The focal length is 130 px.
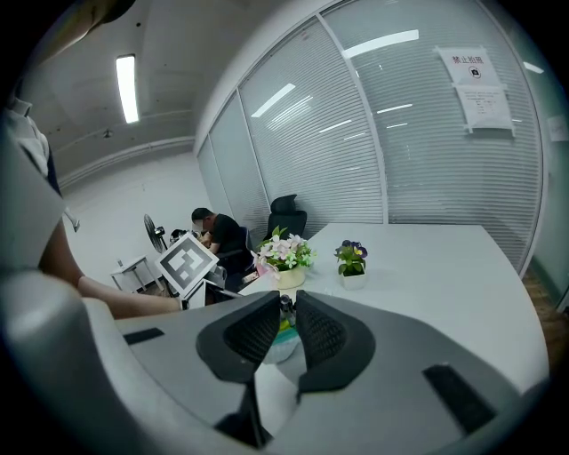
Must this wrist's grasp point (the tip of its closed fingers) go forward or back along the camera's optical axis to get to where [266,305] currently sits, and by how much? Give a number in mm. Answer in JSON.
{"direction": "back", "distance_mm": 21}

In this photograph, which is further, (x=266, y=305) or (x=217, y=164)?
(x=217, y=164)

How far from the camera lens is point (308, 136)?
0.863 meters

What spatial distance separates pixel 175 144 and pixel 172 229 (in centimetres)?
190.8

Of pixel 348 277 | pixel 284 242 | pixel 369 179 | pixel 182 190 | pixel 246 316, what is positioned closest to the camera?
pixel 246 316

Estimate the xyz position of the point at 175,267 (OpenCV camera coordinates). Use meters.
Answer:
(-0.139, 0.052, 0.135)

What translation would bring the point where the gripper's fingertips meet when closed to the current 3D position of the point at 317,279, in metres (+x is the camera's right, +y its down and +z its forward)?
(0.123, 0.149, 0.378)

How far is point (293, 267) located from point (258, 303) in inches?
15.34

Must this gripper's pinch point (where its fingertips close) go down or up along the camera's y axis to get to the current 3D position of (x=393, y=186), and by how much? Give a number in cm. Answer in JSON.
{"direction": "up", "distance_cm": 28.8}

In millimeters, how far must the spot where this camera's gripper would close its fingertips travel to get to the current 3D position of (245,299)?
29

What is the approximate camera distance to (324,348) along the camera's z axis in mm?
65

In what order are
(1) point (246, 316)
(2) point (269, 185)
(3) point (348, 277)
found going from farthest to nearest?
(2) point (269, 185) > (3) point (348, 277) > (1) point (246, 316)

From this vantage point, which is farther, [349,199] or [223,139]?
[223,139]

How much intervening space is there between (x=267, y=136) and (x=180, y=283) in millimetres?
1333

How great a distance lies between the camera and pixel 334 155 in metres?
0.809

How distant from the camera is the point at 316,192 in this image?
1.019 m

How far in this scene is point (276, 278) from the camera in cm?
45.7

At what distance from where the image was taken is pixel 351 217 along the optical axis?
0.896 meters

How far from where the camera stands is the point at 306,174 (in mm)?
1015

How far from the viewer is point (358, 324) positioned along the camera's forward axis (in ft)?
0.177

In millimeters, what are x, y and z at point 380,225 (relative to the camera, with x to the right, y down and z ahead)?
(582, -7, 739)

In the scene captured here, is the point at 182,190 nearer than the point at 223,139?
No

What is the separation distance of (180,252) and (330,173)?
946mm

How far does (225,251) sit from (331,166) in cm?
116.8

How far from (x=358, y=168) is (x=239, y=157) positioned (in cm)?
137.5

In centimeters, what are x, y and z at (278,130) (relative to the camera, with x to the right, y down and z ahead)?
(-7.3, -81.9, 100.1)

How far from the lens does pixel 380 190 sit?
27.88 inches
